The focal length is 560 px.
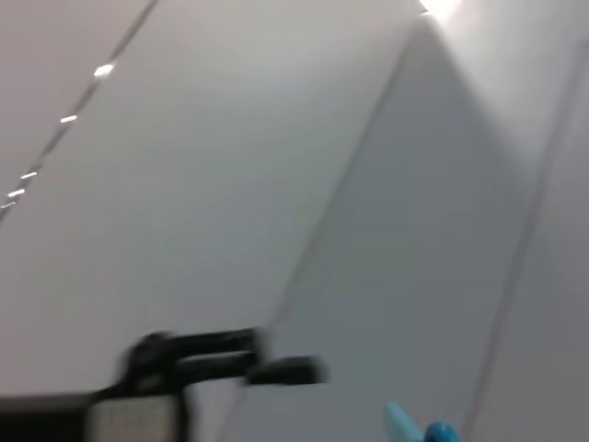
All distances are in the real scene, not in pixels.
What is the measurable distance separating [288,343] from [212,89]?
387 mm

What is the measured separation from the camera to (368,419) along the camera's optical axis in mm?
618

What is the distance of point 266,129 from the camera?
866 mm

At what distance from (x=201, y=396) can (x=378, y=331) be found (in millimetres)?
278

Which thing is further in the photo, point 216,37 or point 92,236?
point 216,37

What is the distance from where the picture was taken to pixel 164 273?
2.518 ft

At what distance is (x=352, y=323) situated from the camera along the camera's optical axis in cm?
72.8

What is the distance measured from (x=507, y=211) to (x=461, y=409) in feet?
0.762

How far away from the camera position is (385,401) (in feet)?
2.021

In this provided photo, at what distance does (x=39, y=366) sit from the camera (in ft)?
2.203

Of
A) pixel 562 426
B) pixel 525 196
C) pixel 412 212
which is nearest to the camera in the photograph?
pixel 562 426

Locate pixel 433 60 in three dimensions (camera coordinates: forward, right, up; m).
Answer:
(0.948, 0.224, 0.274)

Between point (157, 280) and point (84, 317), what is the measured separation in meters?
0.104

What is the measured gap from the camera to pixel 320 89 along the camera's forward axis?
0.918m

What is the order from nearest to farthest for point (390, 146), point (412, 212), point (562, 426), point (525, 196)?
point (562, 426)
point (525, 196)
point (412, 212)
point (390, 146)

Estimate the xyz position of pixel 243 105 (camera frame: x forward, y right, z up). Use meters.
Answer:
(0.846, -0.087, 0.177)

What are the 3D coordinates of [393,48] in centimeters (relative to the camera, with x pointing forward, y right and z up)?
(101.2, 16.8, 31.4)

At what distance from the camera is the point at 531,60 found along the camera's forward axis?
29.82 inches

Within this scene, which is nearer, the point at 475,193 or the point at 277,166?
the point at 475,193

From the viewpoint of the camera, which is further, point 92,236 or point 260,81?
point 260,81

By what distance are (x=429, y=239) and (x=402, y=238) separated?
48 mm

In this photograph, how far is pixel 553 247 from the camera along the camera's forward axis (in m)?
0.577

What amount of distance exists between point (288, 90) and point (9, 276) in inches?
18.86
